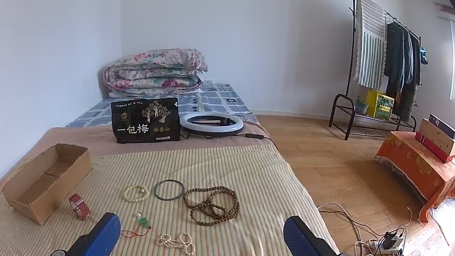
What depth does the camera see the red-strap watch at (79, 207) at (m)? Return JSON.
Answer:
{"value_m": 0.333}
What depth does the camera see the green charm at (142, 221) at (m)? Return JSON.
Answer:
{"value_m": 0.369}
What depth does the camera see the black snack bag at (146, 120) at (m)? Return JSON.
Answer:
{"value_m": 0.644}
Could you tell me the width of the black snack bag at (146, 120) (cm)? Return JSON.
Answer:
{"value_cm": 15.1}
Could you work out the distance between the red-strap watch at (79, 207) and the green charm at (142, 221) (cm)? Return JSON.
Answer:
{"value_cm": 13.5}
